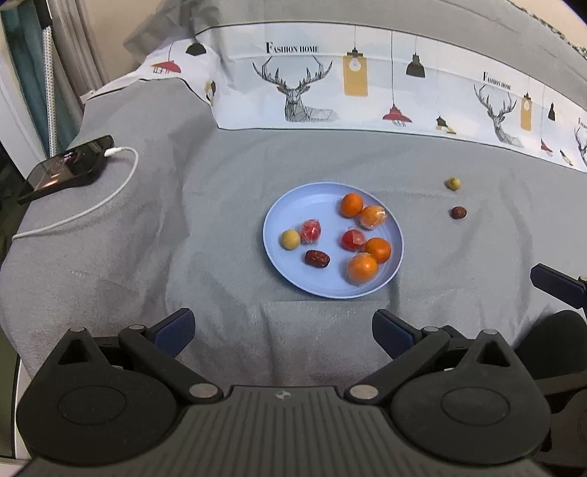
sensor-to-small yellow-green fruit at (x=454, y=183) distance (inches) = 17.3
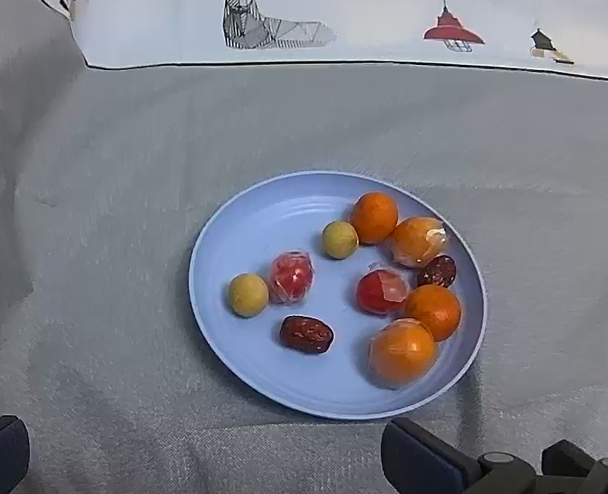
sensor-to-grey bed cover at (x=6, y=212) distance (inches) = 13.0
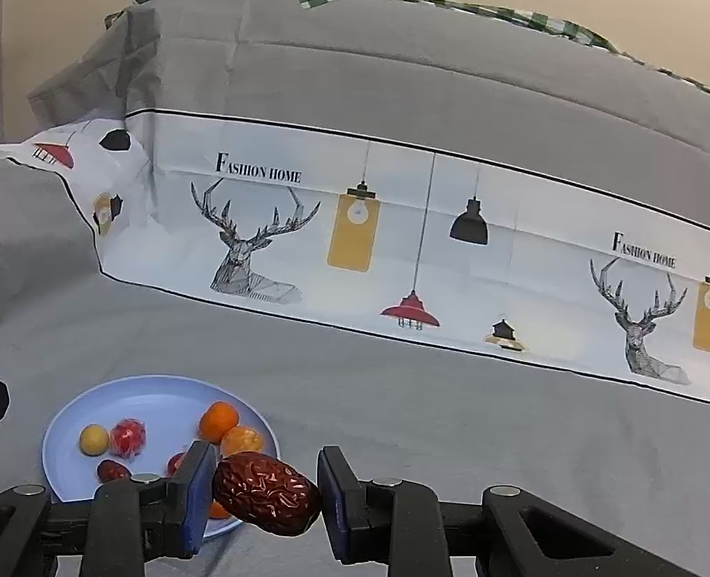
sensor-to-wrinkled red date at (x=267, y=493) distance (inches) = 4.7
